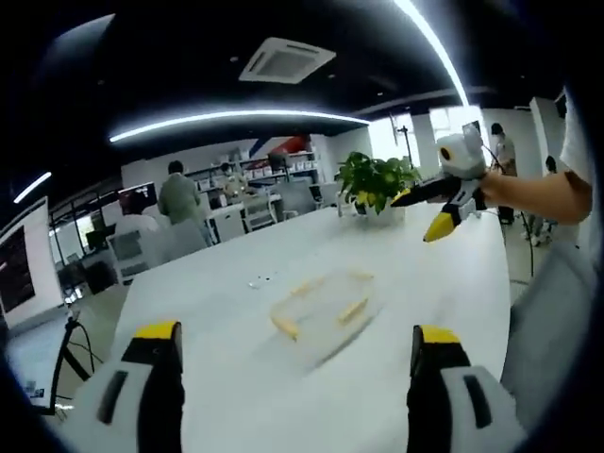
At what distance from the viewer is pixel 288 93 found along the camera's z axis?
340.1 centimetres

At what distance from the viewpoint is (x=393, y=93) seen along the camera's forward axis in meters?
3.533

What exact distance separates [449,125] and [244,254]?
556.1 centimetres

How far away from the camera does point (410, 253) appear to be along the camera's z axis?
53.0 centimetres

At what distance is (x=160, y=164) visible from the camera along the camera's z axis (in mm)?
4569

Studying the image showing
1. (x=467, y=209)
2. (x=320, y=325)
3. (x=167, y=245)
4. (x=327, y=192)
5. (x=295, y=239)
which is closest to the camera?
(x=467, y=209)

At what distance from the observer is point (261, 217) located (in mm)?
3307

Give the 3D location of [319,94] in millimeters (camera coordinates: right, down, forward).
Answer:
(469, -3076, 3611)

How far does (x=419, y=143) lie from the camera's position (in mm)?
4609

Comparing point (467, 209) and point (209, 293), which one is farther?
point (209, 293)

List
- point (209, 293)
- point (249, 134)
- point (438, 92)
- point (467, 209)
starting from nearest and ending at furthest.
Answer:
1. point (467, 209)
2. point (209, 293)
3. point (438, 92)
4. point (249, 134)

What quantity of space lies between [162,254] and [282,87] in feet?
11.826

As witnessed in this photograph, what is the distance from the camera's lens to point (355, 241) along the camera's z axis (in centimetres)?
71.9

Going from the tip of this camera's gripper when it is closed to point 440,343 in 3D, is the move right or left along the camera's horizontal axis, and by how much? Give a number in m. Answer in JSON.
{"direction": "right", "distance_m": 0.069}

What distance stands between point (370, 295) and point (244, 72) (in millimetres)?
2976

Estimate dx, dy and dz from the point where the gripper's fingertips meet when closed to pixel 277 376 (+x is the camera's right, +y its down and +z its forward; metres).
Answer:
(-0.028, 0.161, 0.117)

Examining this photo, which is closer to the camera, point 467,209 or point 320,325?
point 467,209

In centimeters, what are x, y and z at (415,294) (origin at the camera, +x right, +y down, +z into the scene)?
(24.5, 12.7, 34.9)

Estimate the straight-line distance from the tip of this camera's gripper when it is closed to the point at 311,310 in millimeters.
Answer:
284

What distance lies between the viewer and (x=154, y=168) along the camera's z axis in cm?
445.9

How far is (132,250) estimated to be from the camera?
1.505 meters

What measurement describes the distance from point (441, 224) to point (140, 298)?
86.0 centimetres

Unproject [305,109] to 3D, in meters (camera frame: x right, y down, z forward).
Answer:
(0.177, -3.141, 4.304)

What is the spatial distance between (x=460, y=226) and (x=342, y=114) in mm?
5483

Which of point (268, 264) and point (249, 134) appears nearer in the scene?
point (268, 264)

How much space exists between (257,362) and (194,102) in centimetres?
405.0

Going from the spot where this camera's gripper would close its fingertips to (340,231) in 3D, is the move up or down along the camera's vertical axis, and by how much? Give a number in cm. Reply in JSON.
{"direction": "up", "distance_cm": 6.1}
